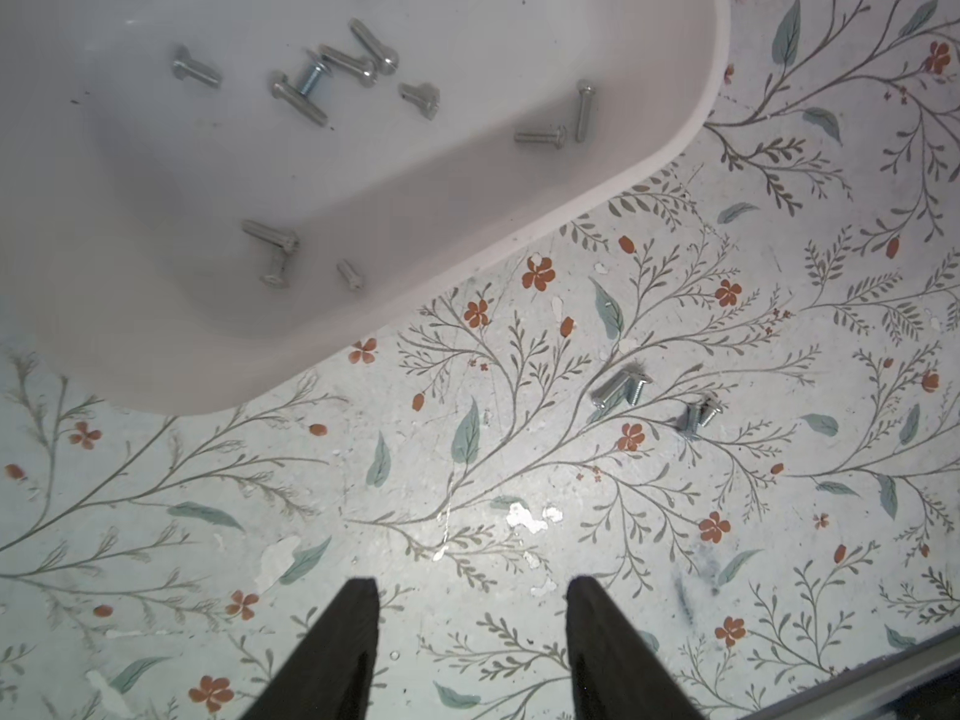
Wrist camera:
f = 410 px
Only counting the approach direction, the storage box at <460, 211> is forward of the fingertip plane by 14.3 centimeters.
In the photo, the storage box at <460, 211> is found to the left of the gripper.
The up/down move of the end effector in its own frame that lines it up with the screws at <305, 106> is 10.1 centimeters up.
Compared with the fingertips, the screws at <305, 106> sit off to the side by 7.6 centimeters to the left.
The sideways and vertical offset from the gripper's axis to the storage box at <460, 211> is 1.0 centimeters to the left and 6.1 centimeters up.
